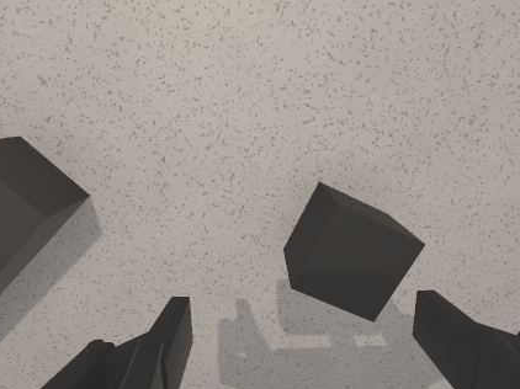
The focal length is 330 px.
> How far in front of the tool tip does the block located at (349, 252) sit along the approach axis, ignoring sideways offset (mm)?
48 mm from the fingertips.
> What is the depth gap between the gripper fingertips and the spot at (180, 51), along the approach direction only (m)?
0.095 m forward.
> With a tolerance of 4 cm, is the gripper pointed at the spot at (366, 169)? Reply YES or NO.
NO.
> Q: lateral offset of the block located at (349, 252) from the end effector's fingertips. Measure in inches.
Approximately 1.2 in to the right.
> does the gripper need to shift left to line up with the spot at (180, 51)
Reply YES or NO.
YES.
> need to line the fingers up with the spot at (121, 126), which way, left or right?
For the spot at (121, 126), it's left.
